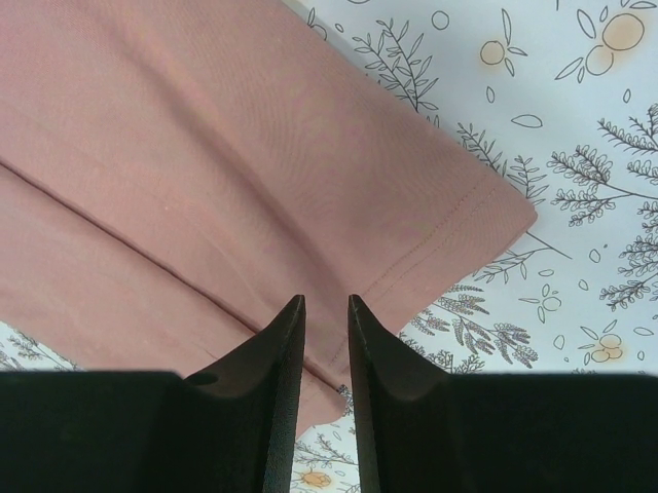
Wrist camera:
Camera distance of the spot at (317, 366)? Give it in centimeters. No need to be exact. Estimated at 23 cm.
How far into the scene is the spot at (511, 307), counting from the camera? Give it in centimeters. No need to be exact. Estimated at 19 cm.
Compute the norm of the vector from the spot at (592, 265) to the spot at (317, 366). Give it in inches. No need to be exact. Around 6 in, point to point.
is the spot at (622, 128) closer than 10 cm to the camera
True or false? False.
